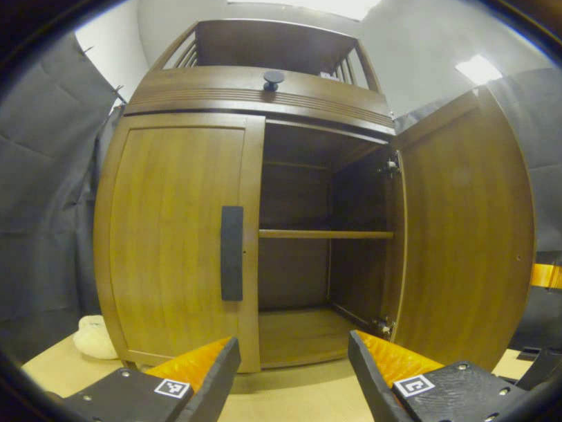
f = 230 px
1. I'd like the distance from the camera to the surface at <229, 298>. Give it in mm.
148 mm
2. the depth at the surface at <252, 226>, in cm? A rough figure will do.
16 cm
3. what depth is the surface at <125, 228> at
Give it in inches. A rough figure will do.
6 in
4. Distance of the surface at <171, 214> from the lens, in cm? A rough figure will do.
15 cm
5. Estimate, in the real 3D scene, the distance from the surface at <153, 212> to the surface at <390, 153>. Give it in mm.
236 mm
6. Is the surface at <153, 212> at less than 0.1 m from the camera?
No
